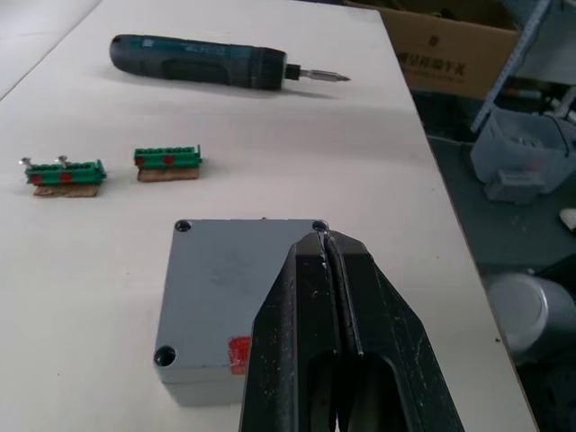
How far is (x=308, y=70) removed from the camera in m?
0.397

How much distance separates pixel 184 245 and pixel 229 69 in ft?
0.745

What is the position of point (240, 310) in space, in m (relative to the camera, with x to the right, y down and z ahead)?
(-0.020, 0.039, 0.147)

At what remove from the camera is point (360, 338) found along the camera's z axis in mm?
60

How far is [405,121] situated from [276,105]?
12.9cm

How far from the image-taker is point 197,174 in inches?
10.77

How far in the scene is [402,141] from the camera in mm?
330

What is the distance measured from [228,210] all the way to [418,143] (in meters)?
0.192

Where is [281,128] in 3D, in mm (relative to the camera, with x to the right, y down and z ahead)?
(-7, -79, 323)

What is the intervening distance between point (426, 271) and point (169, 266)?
167 mm

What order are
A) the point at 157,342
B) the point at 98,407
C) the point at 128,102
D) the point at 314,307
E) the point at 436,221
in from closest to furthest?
the point at 314,307
the point at 157,342
the point at 98,407
the point at 436,221
the point at 128,102

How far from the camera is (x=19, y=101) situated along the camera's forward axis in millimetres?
314

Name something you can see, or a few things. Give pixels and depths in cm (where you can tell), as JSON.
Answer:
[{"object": "brown cardboard box", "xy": [450, 63]}, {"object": "lid", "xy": [238, 288], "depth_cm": 15.4}]

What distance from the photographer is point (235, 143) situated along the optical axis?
0.996 feet

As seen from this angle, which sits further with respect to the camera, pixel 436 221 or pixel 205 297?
pixel 436 221

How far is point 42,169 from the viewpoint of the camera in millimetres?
245

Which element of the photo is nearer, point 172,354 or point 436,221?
point 172,354

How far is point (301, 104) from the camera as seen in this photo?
1.152 ft
